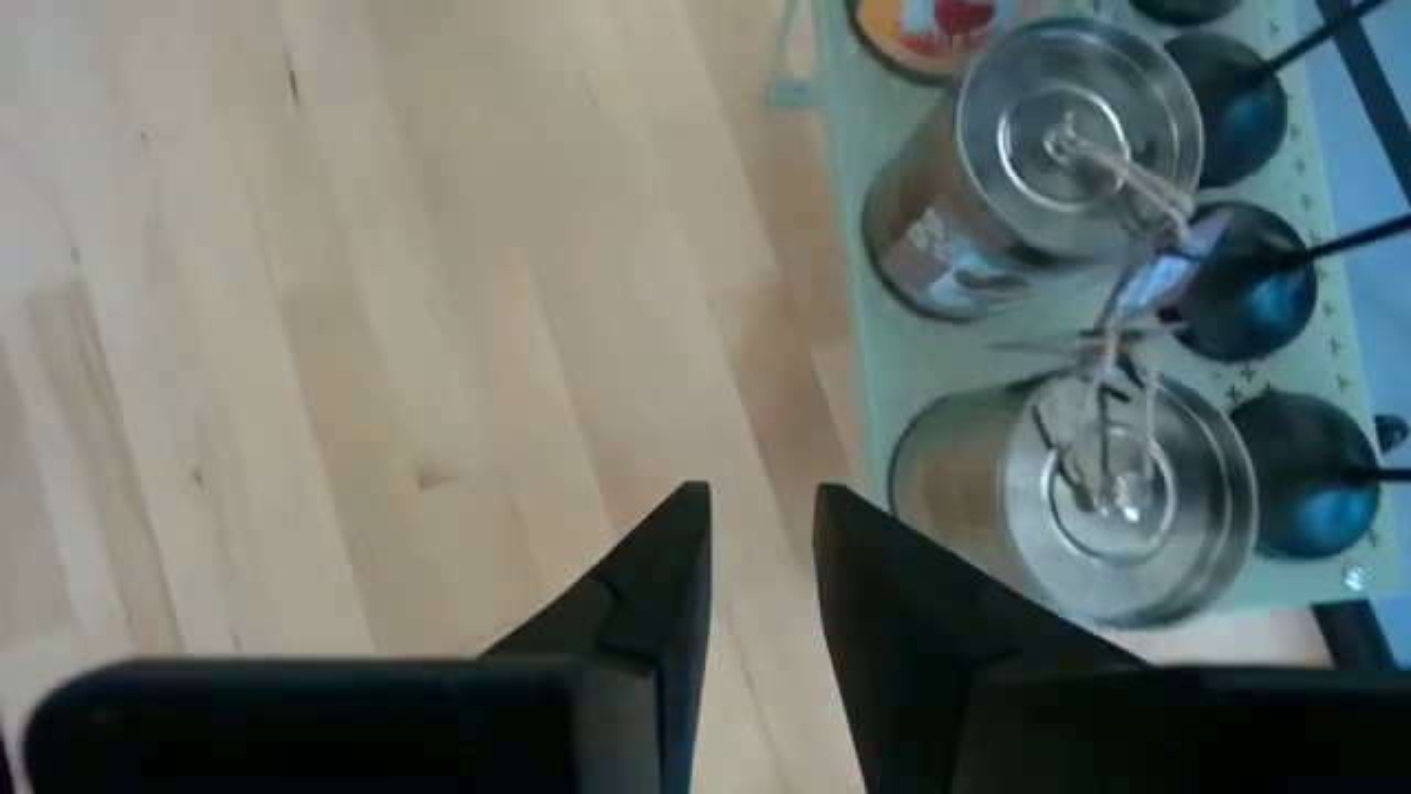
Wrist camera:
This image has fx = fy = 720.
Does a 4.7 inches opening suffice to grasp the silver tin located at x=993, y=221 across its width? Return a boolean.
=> true
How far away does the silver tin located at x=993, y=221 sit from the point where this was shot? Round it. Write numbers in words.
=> eight inches
